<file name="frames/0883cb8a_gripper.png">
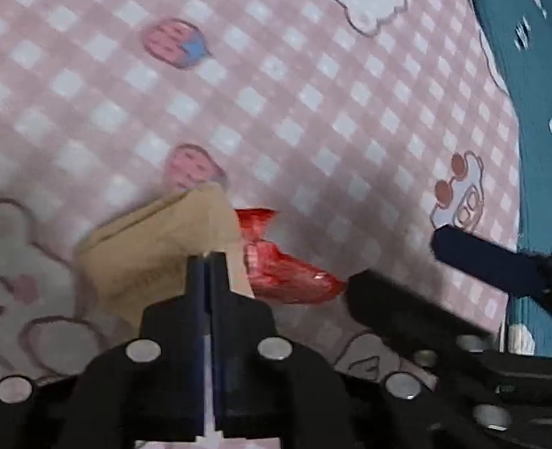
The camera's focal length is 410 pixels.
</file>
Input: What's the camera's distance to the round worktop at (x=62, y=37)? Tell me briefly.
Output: Depth: 15.4cm.
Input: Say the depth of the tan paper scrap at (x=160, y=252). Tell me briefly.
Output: Somewhere near 13.6cm.
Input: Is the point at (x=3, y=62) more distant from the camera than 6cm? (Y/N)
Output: Y
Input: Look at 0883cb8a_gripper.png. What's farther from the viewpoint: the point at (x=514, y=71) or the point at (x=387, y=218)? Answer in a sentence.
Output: The point at (x=514, y=71) is deeper.
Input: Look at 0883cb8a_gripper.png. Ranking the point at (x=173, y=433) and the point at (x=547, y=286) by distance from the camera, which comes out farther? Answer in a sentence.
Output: The more distant is the point at (x=547, y=286).
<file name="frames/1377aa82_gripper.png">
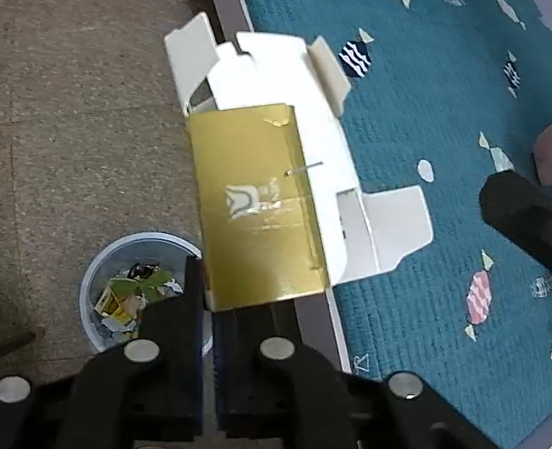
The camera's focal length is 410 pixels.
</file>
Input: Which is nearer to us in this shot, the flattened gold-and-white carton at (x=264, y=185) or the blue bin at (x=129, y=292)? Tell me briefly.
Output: The flattened gold-and-white carton, by the look of it.
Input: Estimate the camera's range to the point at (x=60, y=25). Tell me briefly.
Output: Somewhere near 96.7cm.
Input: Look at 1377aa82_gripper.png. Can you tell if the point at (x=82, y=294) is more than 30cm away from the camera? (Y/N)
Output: Y
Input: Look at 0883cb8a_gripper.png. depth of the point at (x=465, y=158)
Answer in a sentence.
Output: That's 25.8cm.
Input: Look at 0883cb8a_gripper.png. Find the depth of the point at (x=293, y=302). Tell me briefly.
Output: Close to 17.9cm.
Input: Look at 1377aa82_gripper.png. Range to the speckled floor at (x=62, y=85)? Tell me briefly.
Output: About 93.7cm.
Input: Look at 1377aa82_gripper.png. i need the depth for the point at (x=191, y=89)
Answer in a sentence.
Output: The depth is 10.5cm.
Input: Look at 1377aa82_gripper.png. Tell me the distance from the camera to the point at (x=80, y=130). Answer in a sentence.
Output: I'd say 93.3cm.
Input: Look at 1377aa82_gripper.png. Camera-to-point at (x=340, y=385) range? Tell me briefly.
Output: Somewhere near 7.6cm.
